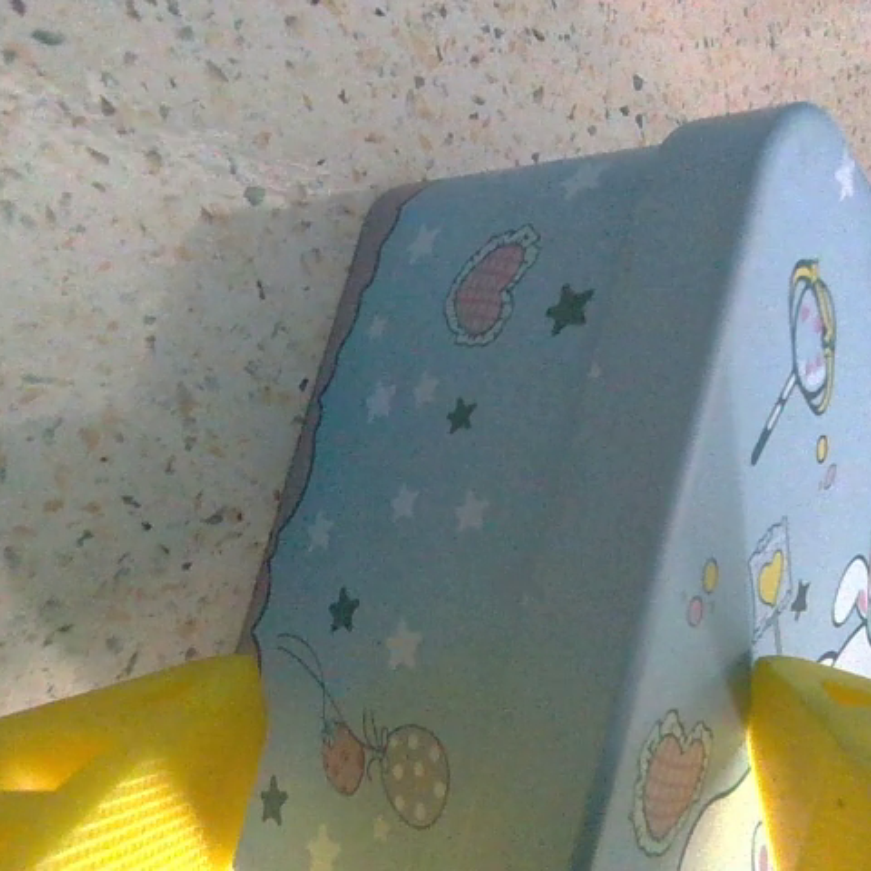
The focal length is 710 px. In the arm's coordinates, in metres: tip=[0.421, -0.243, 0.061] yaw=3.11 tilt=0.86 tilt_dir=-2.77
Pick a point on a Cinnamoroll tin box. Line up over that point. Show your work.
Cinnamoroll tin box: pixel (599, 508)
Going straight down, the gripper lands at: (499, 694)
Gap right in the picture ~ -0.002 m
Gap up in the picture ~ 0.029 m
Picture right, in the arm's axes = (cos(yaw), sin(yaw)) = (cos(3.11), sin(3.11)) = (-1.000, 0.032)
Picture up, in the arm's axes = (-sin(yaw), cos(yaw)) = (-0.032, -1.000)
Move = gap right * picture right + gap up * picture up = -0.002 * (-1.000, 0.032) + 0.029 * (-0.032, -1.000) = (0.001, -0.029) m
Goal = tip + move = (0.421, -0.243) + (0.001, -0.029) = (0.422, -0.272) m
Length of the move = sqrt(0.001**2 + (-0.029)**2) = 0.029 m
Lined up to begin with (within 0.02 m)? 0.029 >= 0.02, so no
